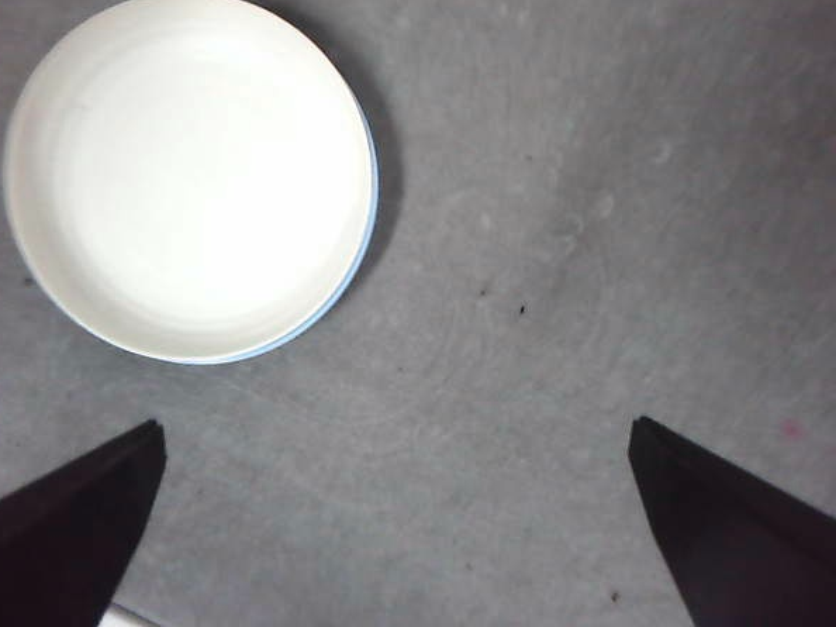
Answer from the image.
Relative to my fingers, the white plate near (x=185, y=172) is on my left.
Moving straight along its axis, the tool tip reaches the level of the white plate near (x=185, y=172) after 26.7 cm.
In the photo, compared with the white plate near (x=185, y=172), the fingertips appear lower.
